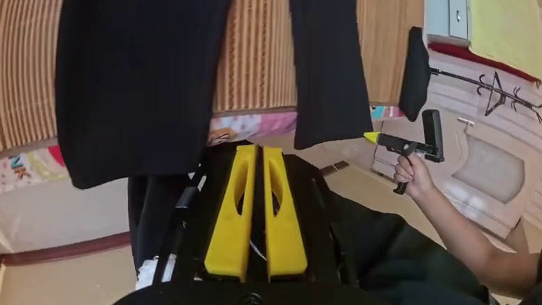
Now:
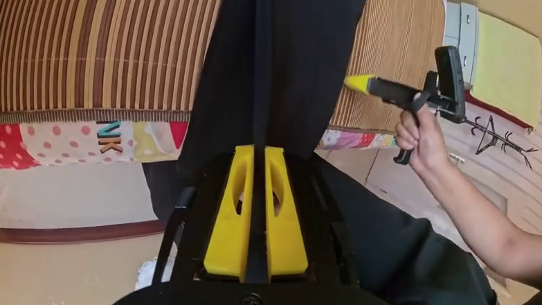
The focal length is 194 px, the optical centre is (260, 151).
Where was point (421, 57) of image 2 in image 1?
[397, 9]
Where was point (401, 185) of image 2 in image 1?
hidden
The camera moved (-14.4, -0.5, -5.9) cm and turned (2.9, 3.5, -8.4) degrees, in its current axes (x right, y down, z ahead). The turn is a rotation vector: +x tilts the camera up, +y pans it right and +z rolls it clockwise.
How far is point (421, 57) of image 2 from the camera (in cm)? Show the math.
Match in image 1: (397, 9)
Lens distortion: too large to triangulate
Depth ≈ 52.3 cm
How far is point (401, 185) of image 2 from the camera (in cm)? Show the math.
Match in image 1: hidden, so can't triangulate
Depth ≈ 198.8 cm
